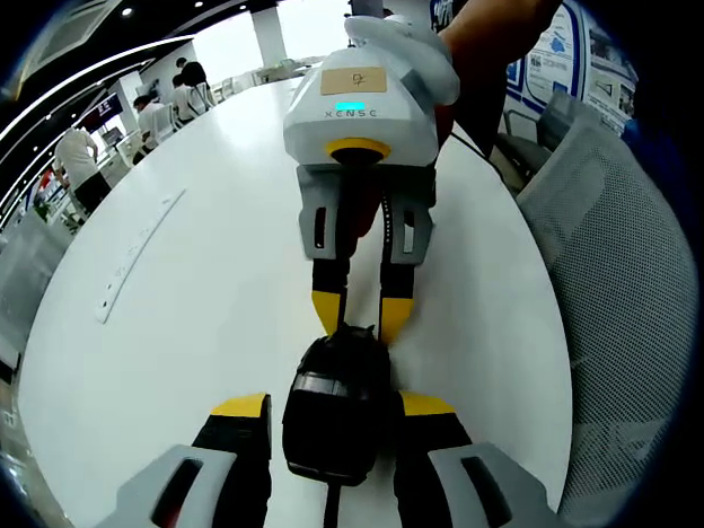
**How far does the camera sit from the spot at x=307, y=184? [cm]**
15.9 centimeters.

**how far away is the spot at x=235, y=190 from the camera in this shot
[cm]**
34.7 centimeters.

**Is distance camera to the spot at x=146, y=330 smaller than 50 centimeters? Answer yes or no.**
Yes.

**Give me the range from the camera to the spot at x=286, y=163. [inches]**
15.1 inches.

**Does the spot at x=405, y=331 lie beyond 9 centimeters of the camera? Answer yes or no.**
Yes.

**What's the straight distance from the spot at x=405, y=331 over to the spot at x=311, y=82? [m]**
0.182 meters.

